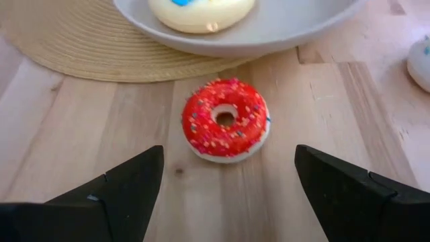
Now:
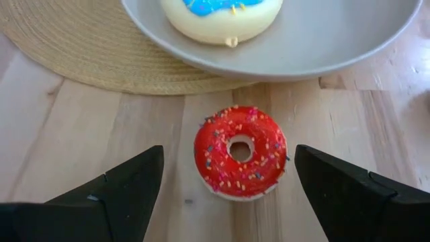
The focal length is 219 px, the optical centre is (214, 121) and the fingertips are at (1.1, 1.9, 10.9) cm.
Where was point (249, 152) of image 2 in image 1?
[233, 119]
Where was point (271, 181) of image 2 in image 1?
[253, 140]
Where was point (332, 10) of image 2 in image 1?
out of view
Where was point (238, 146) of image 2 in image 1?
[224, 118]
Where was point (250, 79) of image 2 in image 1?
[233, 56]
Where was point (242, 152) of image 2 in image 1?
[228, 122]
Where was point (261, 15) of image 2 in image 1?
[239, 1]
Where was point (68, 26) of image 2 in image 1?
[69, 32]
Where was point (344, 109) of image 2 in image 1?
[323, 80]
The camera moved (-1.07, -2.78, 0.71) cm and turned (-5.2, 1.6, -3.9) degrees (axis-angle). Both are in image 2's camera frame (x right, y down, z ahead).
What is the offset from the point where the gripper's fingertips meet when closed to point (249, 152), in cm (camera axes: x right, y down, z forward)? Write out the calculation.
Match in image 1: (233, 119)
Lens distortion: small
Corrected for the turn = (233, 119) rotated by (5.2, -1.6, 3.9) degrees = (228, 100)
Shift in y = 100 - 152 = -52 px
Pixels from centre = 100 - 121 = -21 px
Depth = (focal length · move down - pixels from centre · move ahead) / shift = (219 · (-2.78) - (-21) · 0.71) / (-52) = (-608.82 - (-14.91)) / (-52) = -593.91 / (-52) = 11.4 cm
Right of the camera = (x - centre x) · depth / focal length = (249 - 214) · 11.4 / 219 = 1.8 cm
Down from the camera = (y - centre y) · depth / focal length = (152 - 121) · 11.4 / 219 = 1.6 cm
From the fingertips = (right, down, depth) - fingertips = (1.8, 1.6, 11.4) - (1.1, 1.9, 10.9) = (0.7, -0.3, 0.5) cm
Between the fingers? maybe
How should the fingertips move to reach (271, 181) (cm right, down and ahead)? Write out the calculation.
Match in image 1: (253, 140)
Lens distortion: small
Corrected for the turn = (253, 140) rotated by (5.2, -1.6, 3.9) degrees = (246, 122)
Shift in y = 122 - 181 = -59 px
Pixels from centre = 122 - 121 = 1 px
Depth = (focal length · move down - pixels from centre · move ahead) / shift = (219 · (-2.78) - 1 · 0.71) / (-59) = (-608.82 - 0.71) / (-59) = -609.53 / (-59) = 10.3 cm
Right of the camera = (x - centre x) · depth / focal length = (271 - 214) · 10.3 / 219 = 2.7 cm
Down from the camera = (y - centre y) · depth / focal length = (181 - 121) · 10.3 / 219 = 2.8 cm
From the fingertips = (right, down, depth) - fingertips = (2.7, 2.8, 10.3) - (1.1, 1.9, 10.9) = (1.6, 0.9, -0.6) cm
Between the fingers? yes
